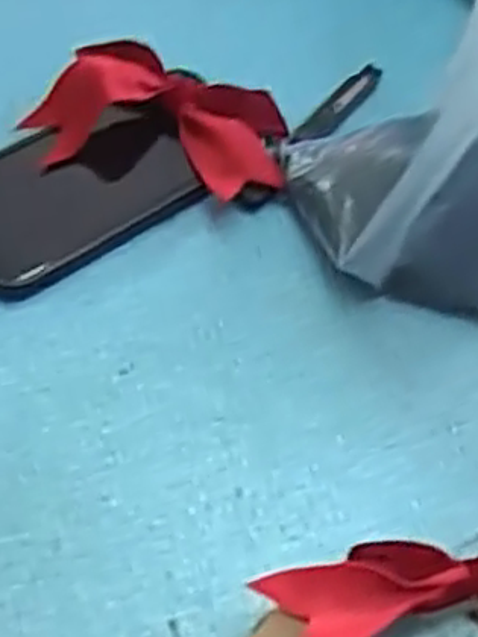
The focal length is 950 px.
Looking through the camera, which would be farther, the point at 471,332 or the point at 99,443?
the point at 471,332

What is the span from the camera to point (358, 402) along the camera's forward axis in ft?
1.399

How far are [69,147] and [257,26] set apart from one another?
24.3cm

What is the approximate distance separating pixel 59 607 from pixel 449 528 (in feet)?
0.512

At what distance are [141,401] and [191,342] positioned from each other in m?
0.036

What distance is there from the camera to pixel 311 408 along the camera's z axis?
42.3cm

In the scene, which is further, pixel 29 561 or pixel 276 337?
pixel 276 337

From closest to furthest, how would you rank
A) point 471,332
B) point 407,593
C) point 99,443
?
point 407,593 → point 99,443 → point 471,332

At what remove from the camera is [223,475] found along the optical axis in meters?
0.401

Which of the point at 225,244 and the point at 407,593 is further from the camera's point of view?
the point at 225,244

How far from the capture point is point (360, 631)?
0.337 meters

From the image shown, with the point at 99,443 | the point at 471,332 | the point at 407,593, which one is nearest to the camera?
the point at 407,593

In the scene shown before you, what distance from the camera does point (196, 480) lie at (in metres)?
0.399

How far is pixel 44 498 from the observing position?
38.9 cm

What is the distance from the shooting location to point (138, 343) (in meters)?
0.431

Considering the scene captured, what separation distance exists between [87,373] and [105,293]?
4.4 cm

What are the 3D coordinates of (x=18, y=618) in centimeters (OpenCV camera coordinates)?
(-8.1, 11.0, 36.7)

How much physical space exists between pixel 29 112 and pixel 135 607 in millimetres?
253

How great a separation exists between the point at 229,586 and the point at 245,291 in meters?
0.135

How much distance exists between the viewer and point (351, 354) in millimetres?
441

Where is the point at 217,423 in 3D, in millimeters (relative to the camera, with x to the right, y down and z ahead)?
(-9, 45, 414)

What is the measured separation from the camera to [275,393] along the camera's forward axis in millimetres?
427

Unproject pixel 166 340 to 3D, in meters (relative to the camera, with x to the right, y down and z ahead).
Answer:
(-0.033, 0.010, 0.433)
